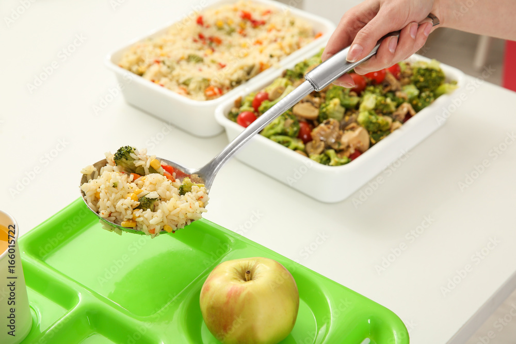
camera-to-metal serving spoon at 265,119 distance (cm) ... 55.0
